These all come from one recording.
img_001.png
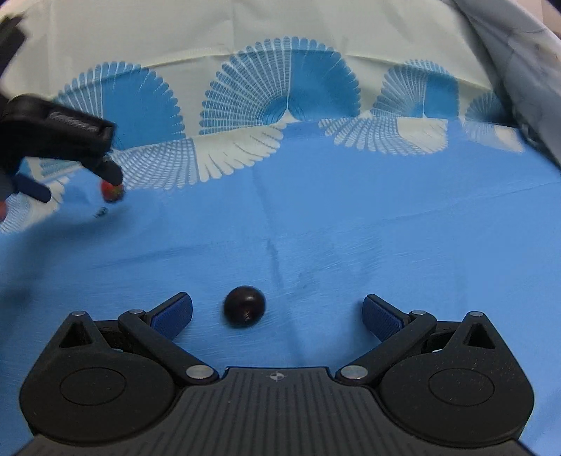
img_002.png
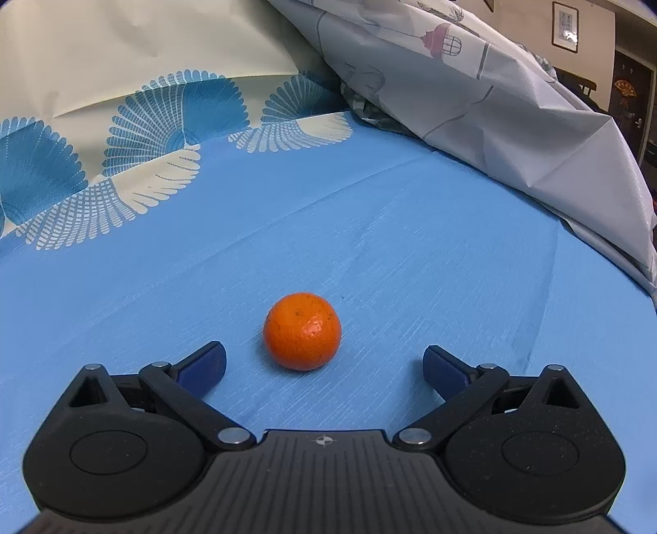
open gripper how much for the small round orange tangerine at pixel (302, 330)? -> 4 cm.
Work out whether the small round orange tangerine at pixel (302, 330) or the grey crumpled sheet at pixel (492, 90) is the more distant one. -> The grey crumpled sheet.
